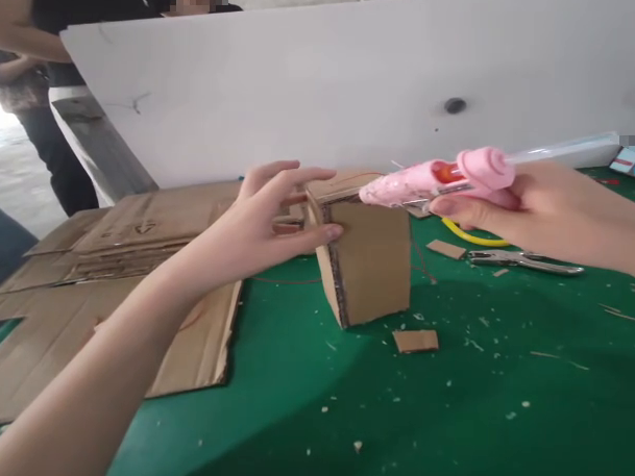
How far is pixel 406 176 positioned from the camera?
0.19m

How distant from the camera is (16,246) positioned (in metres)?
0.74

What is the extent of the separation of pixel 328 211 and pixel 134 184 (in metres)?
0.51

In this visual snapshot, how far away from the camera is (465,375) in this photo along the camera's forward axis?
0.31 meters

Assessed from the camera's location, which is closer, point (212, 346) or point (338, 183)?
point (338, 183)

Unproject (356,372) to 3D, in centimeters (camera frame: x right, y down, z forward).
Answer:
(3.8, 15.7, 33.4)

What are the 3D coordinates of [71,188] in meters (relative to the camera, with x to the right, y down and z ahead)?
(-1.278, -0.355, 1.821)

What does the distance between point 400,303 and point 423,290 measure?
50mm

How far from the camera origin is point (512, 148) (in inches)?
22.16

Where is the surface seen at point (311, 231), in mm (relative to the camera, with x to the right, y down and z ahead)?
(-4, -8, 259)

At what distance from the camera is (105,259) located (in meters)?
0.50

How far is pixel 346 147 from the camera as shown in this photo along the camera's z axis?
20.32 inches

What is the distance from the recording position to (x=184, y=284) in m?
0.24

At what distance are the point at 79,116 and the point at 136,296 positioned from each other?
1.649 feet

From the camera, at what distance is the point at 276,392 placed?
1.084ft

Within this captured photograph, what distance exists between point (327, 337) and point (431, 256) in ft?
0.62

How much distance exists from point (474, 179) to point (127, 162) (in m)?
0.61

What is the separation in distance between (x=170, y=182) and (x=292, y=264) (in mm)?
326

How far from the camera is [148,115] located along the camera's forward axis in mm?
505

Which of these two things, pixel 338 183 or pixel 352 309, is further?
pixel 352 309
